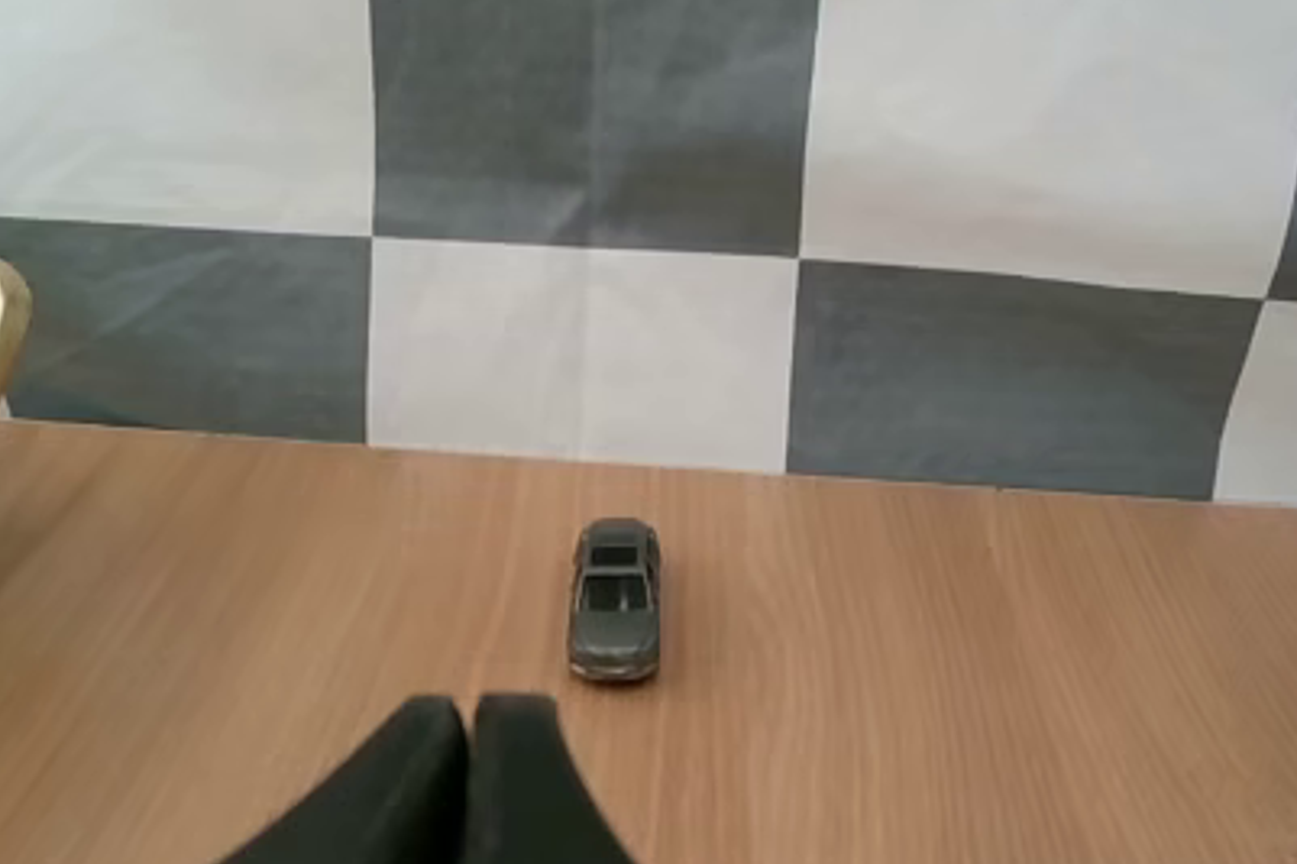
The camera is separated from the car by fourteen inches.
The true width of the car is one inch.
